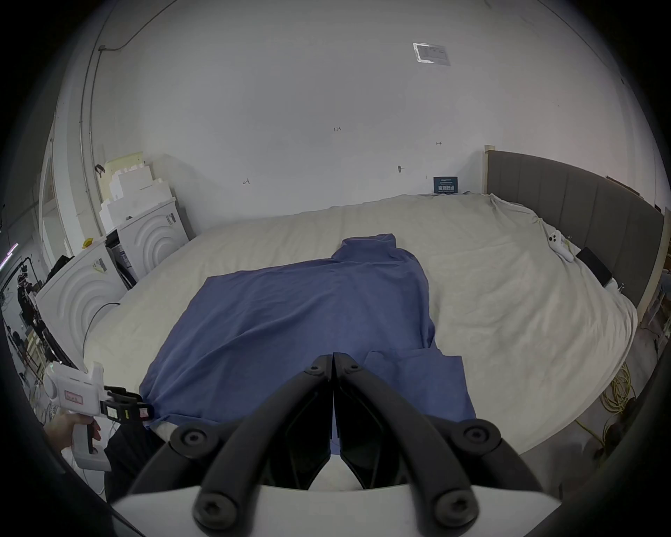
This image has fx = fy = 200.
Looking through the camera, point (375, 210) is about 0.924 meters away.
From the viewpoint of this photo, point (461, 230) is 0.603 meters away.
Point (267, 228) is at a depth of 0.952 meters.
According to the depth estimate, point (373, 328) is 0.347 meters from the camera.
